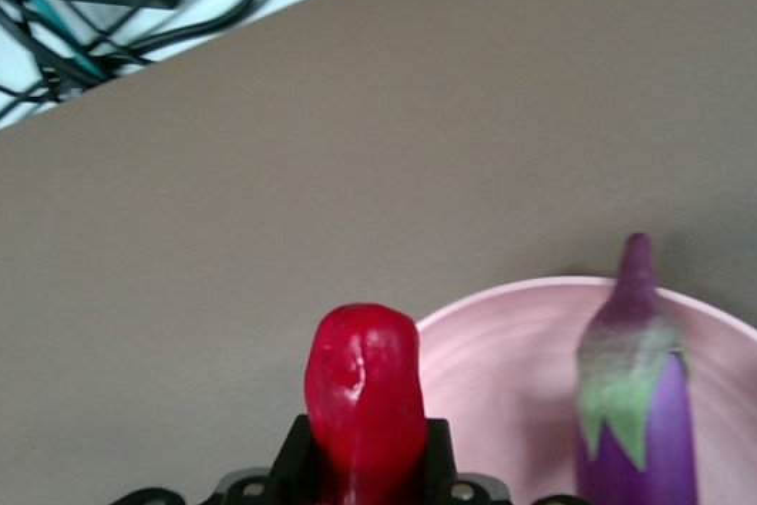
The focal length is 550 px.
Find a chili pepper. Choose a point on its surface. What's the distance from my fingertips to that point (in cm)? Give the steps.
Where the fingertips would meet: pixel (371, 470), depth ≈ 16.4 cm
Chili pepper: pixel (362, 384), depth ≈ 12.8 cm
Forward = object depth − fingertip depth = 12.8 − 16.4 = -3.6 cm
Right of the fingertips ≈ 0.0 cm
Down from the fingertips ≈ -3.4 cm
Straight-line distance = √(forward² + right² + down²) = √((-3.6)² + 0.0² + (-3.4)²) = 5.0 cm
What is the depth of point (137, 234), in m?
0.28
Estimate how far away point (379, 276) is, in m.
0.24
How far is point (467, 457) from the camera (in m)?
0.22
